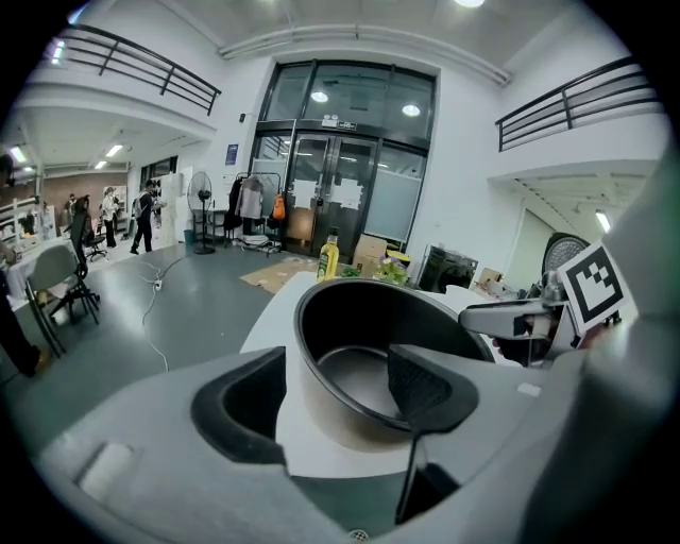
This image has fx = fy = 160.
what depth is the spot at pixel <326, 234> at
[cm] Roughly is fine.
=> approx. 317 cm
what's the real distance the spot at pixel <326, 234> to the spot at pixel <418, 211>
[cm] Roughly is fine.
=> approx. 181 cm
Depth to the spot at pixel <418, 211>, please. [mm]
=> approx. 2668 mm
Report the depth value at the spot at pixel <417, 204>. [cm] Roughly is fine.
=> approx. 274 cm
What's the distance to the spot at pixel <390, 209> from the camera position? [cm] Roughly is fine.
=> approx. 289 cm
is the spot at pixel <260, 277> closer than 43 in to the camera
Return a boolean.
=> false
